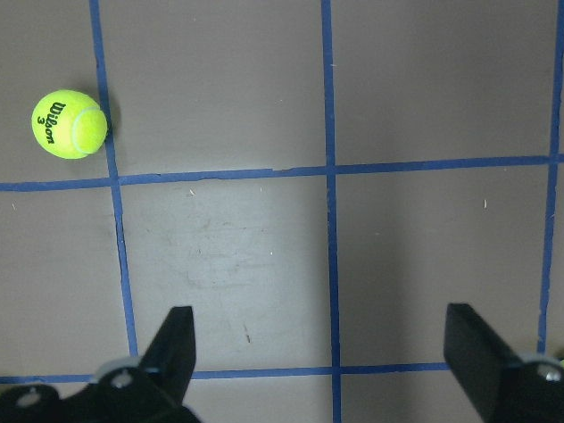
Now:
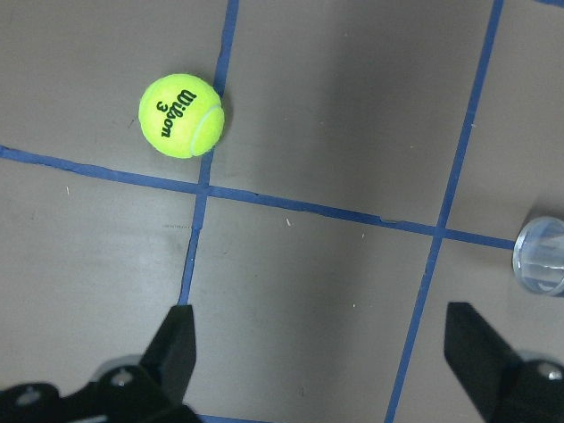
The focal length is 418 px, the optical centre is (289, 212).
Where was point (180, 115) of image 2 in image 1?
[55, 123]
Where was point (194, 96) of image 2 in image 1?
[64, 105]
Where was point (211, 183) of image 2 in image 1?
[119, 174]
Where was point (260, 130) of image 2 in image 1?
[146, 120]
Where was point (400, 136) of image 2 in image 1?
[268, 93]
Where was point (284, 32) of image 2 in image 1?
[142, 32]
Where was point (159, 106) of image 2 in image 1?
[39, 120]
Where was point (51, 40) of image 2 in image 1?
out of view
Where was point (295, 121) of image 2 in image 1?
[173, 104]
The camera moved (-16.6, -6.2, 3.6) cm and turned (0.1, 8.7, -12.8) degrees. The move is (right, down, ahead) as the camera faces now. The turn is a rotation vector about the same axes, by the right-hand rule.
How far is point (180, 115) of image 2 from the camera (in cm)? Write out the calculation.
Match in image 1: (55, 123)
Lens distortion: small
With the camera's turn undone = (55, 123) rotated by (-0.1, -8.7, 12.8) degrees = (-7, 53)
Parallax in x = -7 - 180 = -187 px
Pixels from centre = -7 - 289 = -296 px
Depth = (focal length * move right - pixels from centre * move ahead) / parallax = (418 * (-16.6) - (-296) * 3.6) / (-187) = (-6938.8 - (-1065.6)) / (-187) = -5873.2 / (-187) = 31.4 cm
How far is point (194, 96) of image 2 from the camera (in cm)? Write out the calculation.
Match in image 1: (64, 105)
Lens distortion: small
With the camera's turn undone = (64, 105) rotated by (-0.1, -8.7, 12.8) degrees = (8, 36)
Parallax in x = 8 - 194 = -186 px
Pixels from centre = 8 - 289 = -281 px
Depth = (focal length * move right - pixels from centre * move ahead) / parallax = (418 * (-16.6) - (-281) * 3.6) / (-186) = (-6938.8 - (-1011.6)) / (-186) = -5927.2 / (-186) = 31.9 cm
